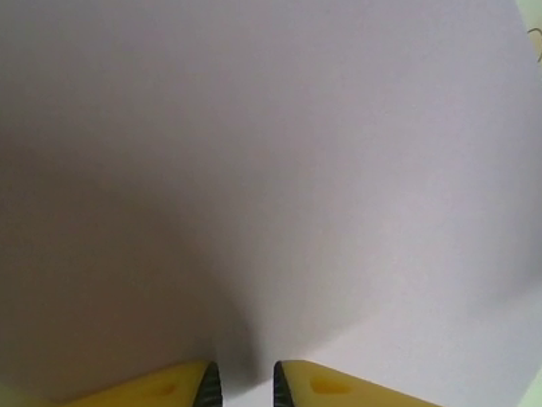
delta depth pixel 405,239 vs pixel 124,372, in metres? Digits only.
0.028
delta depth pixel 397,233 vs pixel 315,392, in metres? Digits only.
0.030
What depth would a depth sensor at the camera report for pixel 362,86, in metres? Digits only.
0.091
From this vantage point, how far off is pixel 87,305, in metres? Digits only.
0.075
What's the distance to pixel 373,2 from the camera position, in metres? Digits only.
0.086
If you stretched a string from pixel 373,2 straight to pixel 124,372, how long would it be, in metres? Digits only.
0.072
